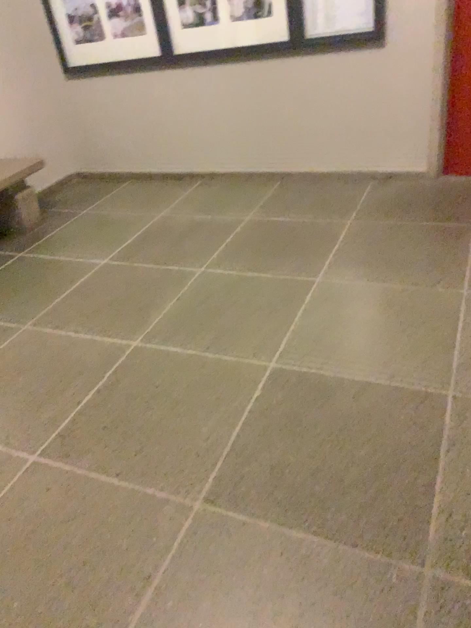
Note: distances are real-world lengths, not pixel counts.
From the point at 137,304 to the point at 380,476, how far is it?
1548mm

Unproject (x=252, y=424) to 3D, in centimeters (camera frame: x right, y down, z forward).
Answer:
(7, 42, 187)

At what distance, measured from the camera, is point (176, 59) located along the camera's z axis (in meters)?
3.74

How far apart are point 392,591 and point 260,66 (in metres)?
3.22

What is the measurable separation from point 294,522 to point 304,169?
284cm

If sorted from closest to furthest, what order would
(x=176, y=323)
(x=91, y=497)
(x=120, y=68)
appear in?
(x=91, y=497)
(x=176, y=323)
(x=120, y=68)

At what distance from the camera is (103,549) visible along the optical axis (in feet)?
5.07

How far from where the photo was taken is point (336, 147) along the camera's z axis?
11.9 feet

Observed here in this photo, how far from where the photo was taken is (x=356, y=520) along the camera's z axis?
4.92ft

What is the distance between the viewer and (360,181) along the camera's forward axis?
11.8 ft

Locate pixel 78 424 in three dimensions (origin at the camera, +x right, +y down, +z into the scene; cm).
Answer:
(-60, 45, 201)

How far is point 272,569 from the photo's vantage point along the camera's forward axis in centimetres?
141

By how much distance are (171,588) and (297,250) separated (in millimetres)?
1952

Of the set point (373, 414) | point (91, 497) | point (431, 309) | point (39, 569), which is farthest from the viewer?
point (431, 309)

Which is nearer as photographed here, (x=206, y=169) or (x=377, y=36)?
(x=377, y=36)

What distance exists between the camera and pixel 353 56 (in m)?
3.26

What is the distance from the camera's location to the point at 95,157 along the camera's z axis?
14.6 feet

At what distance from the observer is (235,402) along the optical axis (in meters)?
1.99

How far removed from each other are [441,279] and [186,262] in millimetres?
1379

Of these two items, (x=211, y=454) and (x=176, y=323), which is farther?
(x=176, y=323)

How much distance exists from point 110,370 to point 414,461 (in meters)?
1.29

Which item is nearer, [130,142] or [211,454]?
[211,454]

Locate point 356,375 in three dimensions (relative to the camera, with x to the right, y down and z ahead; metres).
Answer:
(0.47, 0.26, 2.02)
